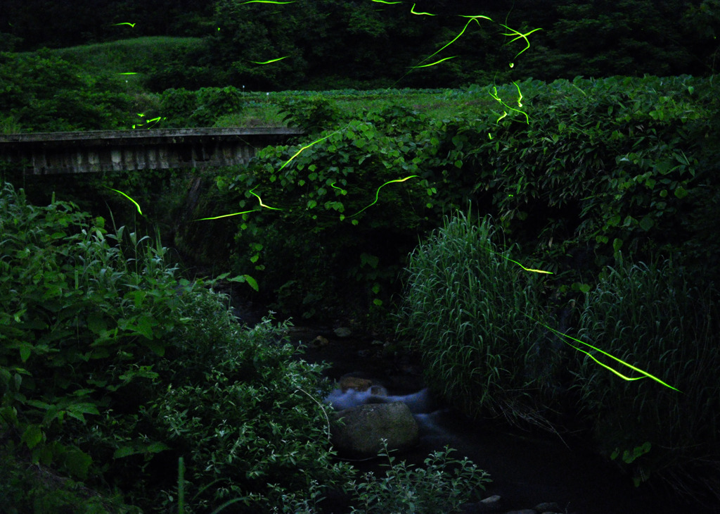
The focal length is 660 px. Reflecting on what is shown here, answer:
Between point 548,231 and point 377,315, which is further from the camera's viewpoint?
point 377,315

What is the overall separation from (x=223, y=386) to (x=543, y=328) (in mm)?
3116

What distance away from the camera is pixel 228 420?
14.8 feet

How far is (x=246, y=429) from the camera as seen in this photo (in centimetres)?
440

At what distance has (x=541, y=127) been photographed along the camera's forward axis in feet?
24.1

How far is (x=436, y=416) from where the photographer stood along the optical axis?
257 inches

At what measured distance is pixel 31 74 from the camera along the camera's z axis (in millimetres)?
14766

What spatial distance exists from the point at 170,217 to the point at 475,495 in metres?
13.0

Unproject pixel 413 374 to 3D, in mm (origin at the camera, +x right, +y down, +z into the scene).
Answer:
(621, 1359, 7660)

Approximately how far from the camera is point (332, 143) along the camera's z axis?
8.65m

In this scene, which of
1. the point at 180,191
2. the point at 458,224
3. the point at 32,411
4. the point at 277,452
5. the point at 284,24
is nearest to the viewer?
the point at 32,411

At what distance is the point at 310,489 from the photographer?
428 cm

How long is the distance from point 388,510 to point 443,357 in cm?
265

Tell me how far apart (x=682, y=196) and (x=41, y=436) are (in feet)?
16.8

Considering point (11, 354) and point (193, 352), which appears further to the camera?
point (193, 352)

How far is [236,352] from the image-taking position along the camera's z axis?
5051 millimetres

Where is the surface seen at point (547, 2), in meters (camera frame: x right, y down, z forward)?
(6.29, -8.53, 22.27)

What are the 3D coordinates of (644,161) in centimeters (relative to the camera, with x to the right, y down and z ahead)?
(261, -88, 610)

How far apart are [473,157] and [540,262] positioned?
1.93 metres

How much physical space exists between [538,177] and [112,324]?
478cm

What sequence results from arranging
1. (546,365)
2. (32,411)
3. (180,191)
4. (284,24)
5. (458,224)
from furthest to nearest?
1. (284,24)
2. (180,191)
3. (458,224)
4. (546,365)
5. (32,411)

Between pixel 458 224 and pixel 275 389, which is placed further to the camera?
pixel 458 224

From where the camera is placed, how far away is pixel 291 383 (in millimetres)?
5043
